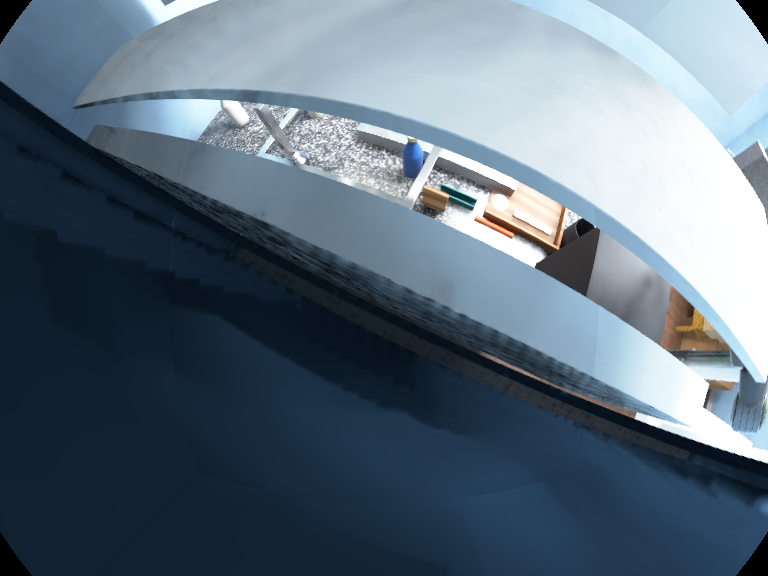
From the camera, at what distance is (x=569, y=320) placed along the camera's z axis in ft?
0.87

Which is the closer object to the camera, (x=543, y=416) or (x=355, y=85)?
(x=355, y=85)

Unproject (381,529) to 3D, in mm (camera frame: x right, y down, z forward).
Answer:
(-1, 123, 101)

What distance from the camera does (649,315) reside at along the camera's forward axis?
41.1 cm

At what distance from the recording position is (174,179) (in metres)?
0.35

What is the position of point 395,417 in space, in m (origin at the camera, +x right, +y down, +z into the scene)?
(0.014, 0.153, 0.300)

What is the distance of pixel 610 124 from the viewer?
5.63 inches

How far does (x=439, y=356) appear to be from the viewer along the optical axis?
1.67 metres

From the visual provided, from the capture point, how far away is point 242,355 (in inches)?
9.83

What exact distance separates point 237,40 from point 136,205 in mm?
1288

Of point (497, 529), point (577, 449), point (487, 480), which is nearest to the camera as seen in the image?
point (497, 529)

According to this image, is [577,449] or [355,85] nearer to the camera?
[355,85]

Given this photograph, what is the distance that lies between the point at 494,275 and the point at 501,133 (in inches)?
6.54

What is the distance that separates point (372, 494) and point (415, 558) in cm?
5.2

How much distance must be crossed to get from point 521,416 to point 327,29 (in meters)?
1.03

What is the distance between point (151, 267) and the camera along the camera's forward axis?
0.32 metres

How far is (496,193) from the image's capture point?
84.9cm

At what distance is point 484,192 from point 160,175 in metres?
0.92

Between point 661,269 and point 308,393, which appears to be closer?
point 661,269

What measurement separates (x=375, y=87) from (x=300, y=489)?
0.26 meters

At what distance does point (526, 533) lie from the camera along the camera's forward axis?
4.75 inches

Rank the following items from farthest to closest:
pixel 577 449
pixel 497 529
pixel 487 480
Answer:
1. pixel 577 449
2. pixel 487 480
3. pixel 497 529

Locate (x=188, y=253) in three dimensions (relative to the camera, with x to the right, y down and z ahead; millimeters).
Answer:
(-612, -108, 702)
